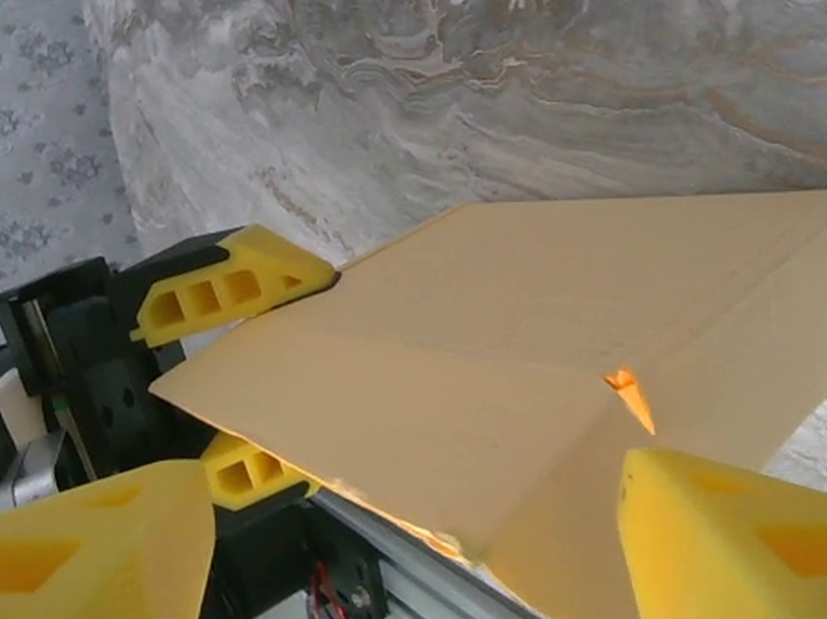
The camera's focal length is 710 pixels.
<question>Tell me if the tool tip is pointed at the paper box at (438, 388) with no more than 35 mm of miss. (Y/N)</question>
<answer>Y</answer>
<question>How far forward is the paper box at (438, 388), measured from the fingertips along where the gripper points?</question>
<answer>46 mm</answer>
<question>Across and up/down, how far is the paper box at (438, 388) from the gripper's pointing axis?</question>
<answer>right: 5 mm, down: 21 mm</answer>
